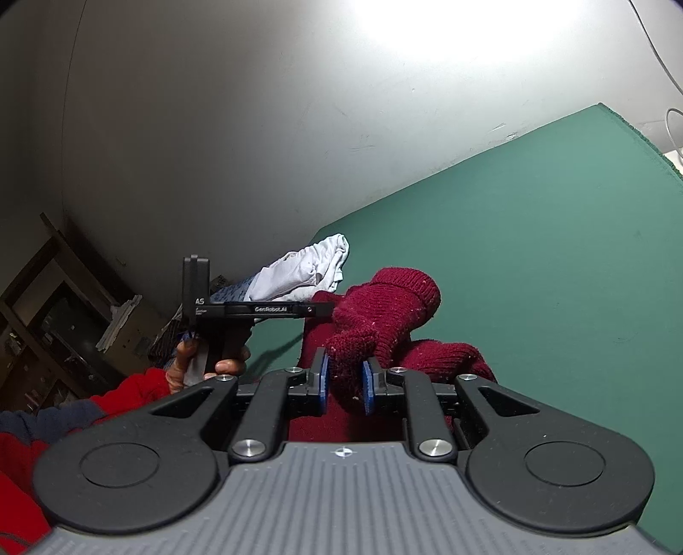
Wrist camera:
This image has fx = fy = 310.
Input: Depth of the point at <189, 232> from the viewer? Use a full sentence.
Output: The estimated depth of the point at <189, 232> from the camera is 44.7 inches.
Input: Please report the distance between the lens and the red sweater at <384, 316>. Use a full sentence.
Output: The range from the camera to the red sweater at <384, 316> is 5.6 inches.
Input: What is the distance between the camera and the point at <118, 256>? Use a full sentence.
Output: The z-distance from the camera to the point at <118, 256> is 65.1 inches.
Input: From where this photo was taken, how far away is the point at <147, 196>? Use a full sentence.
Output: From where the picture was taken, the point at <147, 196> is about 42.9 inches away.
Input: How far does the point at <394, 327> lie from the point of view of this shot? Use a full sentence.
Output: In camera coordinates, the point at <394, 327> has a depth of 5.5 inches.
Input: Looking at this photo, what's the depth of the point at <460, 282>? Use a full sentence.
Output: In camera coordinates, the point at <460, 282> has a depth of 13.4 inches.
Input: Can you tell me whether the point at <104, 200> or the point at <477, 175> is closer to the camera? Use a full sentence.
Output: Of the point at <104, 200> and the point at <477, 175>, the one in front from the camera's view is the point at <477, 175>.
Input: Estimate, in the real 3D scene, the distance from the red sweater at <384, 316> to the point at <477, 175>. Use a full sentence.
Output: The distance of the red sweater at <384, 316> from the point at <477, 175> is about 18.1 inches.
